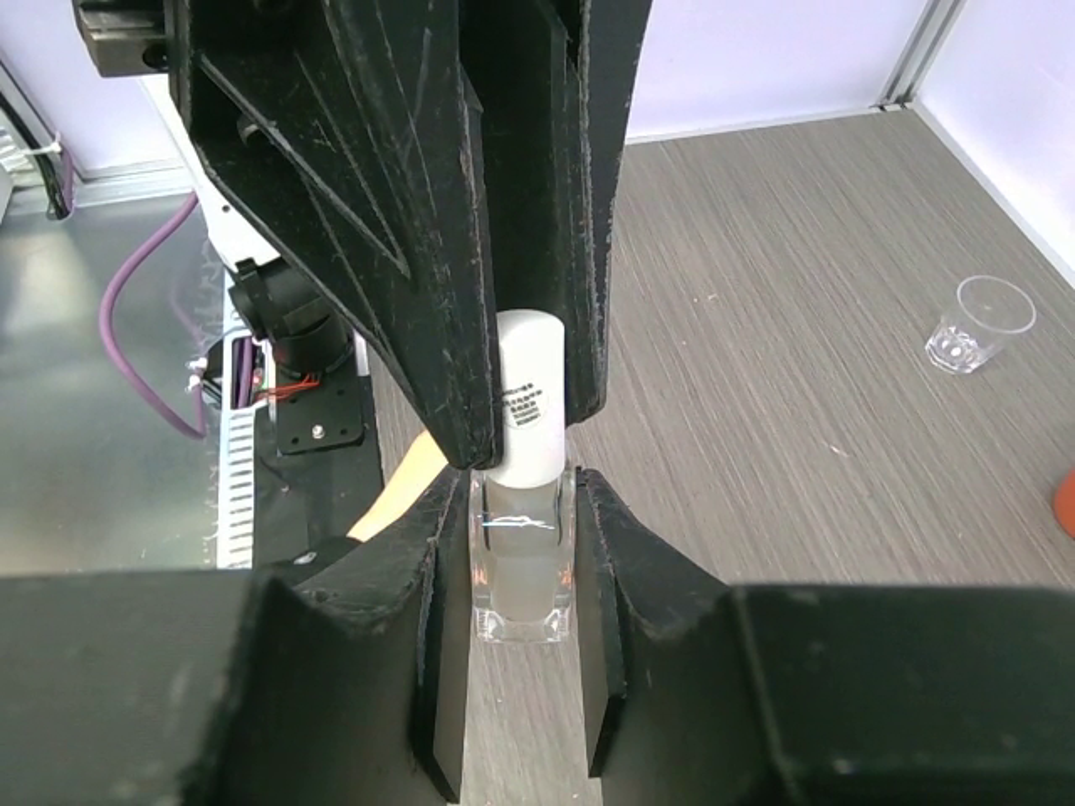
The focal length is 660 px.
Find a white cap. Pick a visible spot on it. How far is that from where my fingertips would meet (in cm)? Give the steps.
Where the fingertips would meet: at (527, 481), depth ≈ 14.9 cm
White cap: at (531, 334), depth ≈ 11.0 cm
Forward = object depth − fingertip depth = 11.0 − 14.9 = -3.9 cm
Right of the fingertips ≈ 0.1 cm
Down from the fingertips ≈ -2.9 cm
Distance = √(forward² + right² + down²) = √((-3.9)² + 0.1² + (-2.9)²) = 4.9 cm
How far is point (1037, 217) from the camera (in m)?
0.72
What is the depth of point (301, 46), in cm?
10.5
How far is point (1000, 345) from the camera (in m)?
0.56
